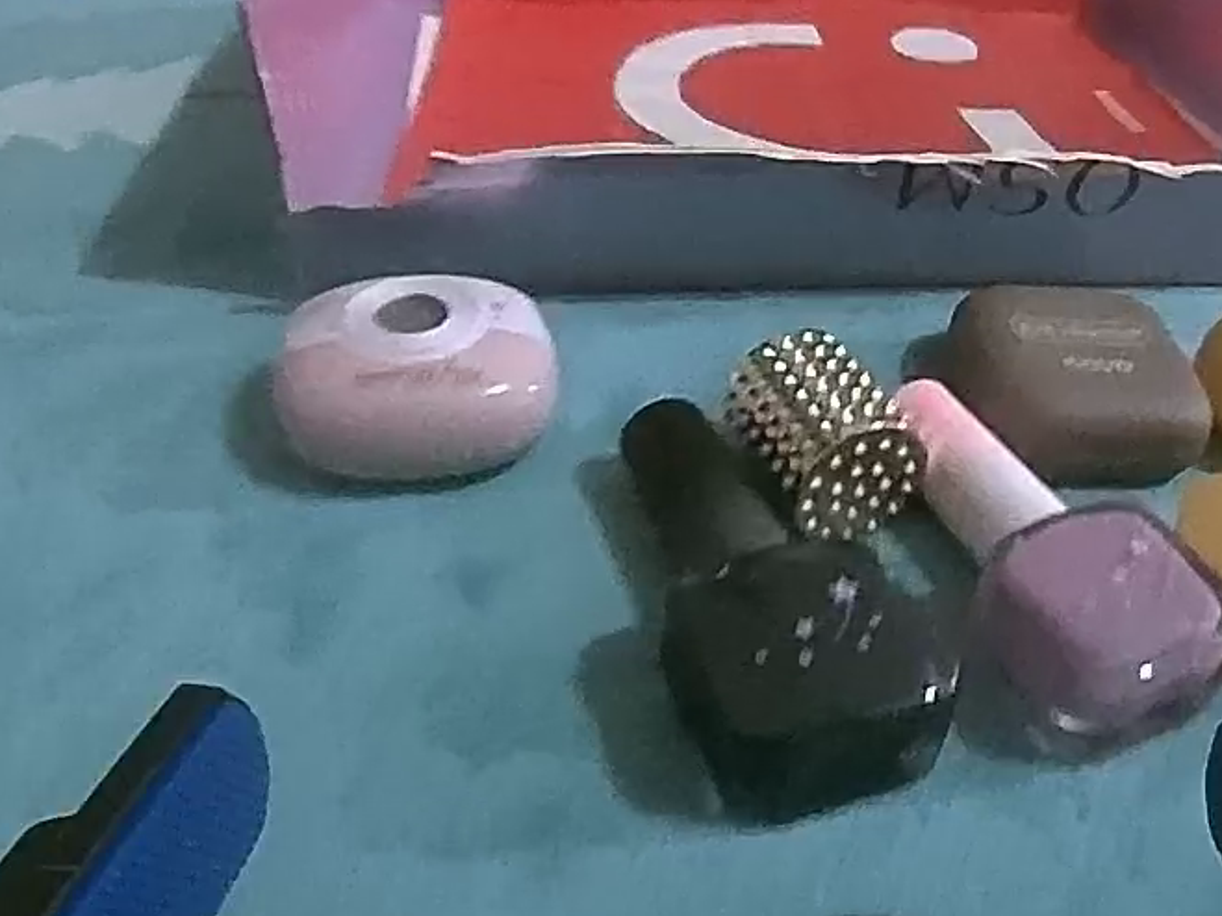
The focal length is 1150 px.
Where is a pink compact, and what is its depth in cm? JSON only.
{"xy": [416, 375], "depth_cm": 18.7}
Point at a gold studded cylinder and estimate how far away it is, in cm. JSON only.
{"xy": [816, 418], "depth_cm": 18.8}
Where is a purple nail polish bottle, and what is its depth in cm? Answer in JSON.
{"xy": [1106, 627], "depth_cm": 15.7}
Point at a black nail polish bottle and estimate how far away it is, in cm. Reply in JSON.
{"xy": [807, 677], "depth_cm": 14.5}
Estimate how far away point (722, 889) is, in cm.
13.8
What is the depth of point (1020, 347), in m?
0.216
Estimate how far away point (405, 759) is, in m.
0.149
